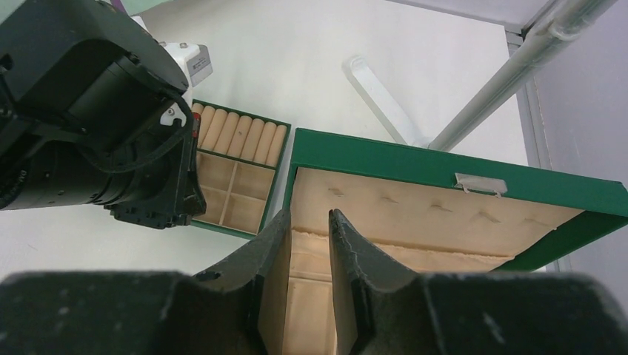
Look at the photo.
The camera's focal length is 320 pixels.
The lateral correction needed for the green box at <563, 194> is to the right.
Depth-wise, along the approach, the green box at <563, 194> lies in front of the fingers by 1.5 inches.
